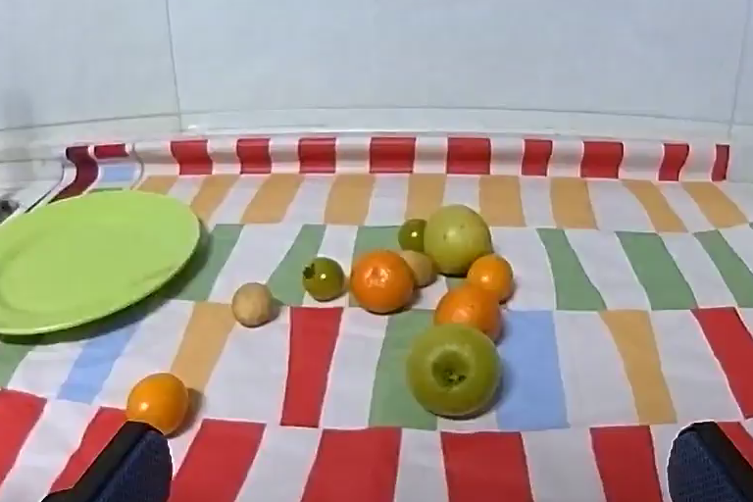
Check whether the width of the green apple @ (452, 365) is under 2 centimeters. True or false?
False
Which of the green plate @ (71, 263) and the green apple @ (452, 365) is at the front, depth-wise?
The green apple
